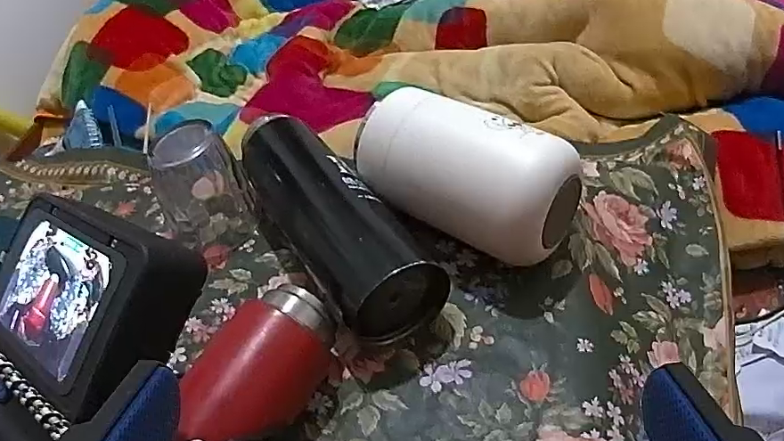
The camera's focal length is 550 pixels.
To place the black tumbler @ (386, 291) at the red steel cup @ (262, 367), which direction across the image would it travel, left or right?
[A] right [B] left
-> [B] left
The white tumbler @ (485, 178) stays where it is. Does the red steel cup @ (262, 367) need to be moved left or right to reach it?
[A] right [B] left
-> [A] right
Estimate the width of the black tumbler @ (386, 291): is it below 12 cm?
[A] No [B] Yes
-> [B] Yes
